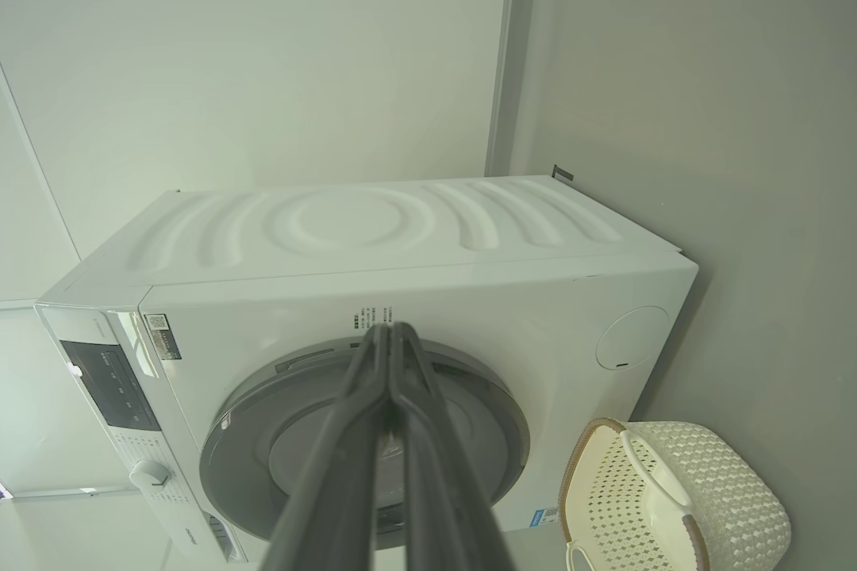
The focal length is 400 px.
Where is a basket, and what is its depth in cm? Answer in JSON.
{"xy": [675, 498], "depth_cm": 40.7}
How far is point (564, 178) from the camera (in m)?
0.823
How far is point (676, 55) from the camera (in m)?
0.524
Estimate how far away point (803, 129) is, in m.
0.376
